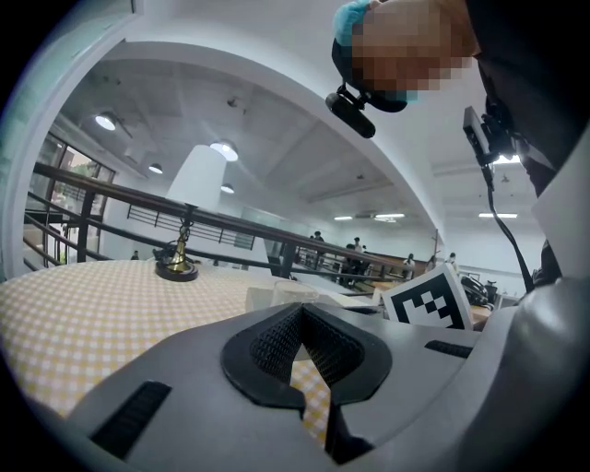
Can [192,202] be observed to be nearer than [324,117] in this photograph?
Yes

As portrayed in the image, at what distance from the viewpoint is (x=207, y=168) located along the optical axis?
1.047 feet

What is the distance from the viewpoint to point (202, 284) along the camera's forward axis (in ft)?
1.127

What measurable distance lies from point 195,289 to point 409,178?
250.3 cm

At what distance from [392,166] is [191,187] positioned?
6.225 feet

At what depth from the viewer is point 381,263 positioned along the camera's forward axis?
131.9 centimetres

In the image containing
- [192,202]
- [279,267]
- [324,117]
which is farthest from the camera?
[324,117]

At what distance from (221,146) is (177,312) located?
7.926 feet

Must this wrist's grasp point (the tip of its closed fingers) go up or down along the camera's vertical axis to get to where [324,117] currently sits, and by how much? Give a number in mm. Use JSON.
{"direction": "up", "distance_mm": 1112}

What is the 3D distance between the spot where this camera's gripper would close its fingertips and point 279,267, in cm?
76.0

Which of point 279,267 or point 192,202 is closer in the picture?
point 192,202

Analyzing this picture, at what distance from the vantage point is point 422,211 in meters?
2.133

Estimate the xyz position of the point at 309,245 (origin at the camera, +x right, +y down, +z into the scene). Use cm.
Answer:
(7.5, 7.0, 88.7)

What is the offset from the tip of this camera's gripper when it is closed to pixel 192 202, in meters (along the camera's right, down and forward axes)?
(-0.274, -0.136, 0.188)

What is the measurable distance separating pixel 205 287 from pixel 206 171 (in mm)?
320

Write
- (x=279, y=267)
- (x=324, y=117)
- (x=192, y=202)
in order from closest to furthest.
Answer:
(x=192, y=202) → (x=279, y=267) → (x=324, y=117)

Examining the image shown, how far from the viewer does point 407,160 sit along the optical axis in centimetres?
166.1

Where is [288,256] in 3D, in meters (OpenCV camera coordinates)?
(-0.060, 0.139, 0.872)

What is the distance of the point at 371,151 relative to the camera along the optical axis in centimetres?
128.0

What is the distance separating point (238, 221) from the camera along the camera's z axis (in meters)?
0.685

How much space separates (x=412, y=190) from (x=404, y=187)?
14.7cm

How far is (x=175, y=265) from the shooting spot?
1.027 ft

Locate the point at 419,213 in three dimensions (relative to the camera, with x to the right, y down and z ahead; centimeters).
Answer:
(244.2, -43.0, 223.7)

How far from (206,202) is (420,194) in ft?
9.529

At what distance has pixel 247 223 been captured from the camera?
0.712 meters
